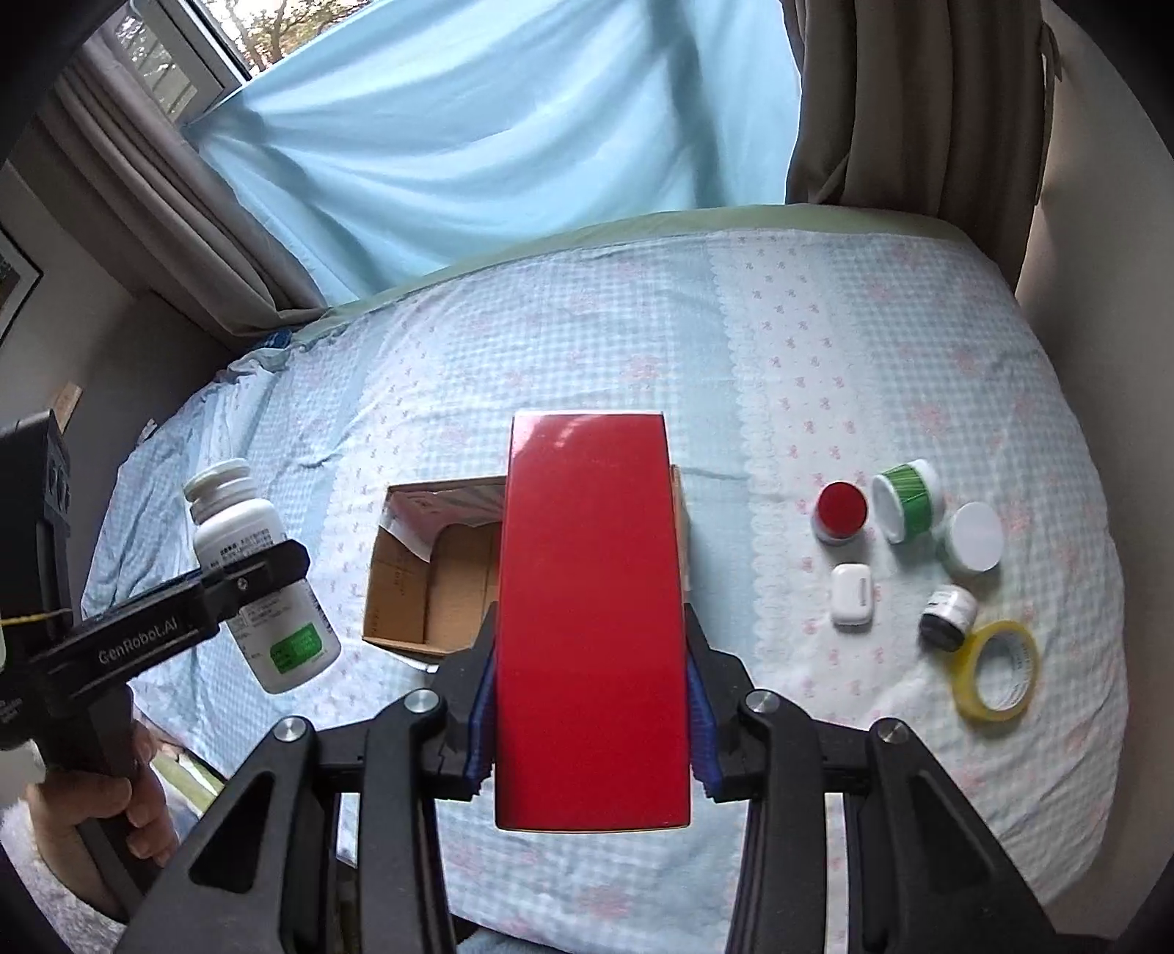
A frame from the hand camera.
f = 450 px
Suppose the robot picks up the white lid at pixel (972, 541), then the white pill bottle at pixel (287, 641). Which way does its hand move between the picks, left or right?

left

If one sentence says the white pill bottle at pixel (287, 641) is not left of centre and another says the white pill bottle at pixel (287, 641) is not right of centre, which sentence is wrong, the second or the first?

the first

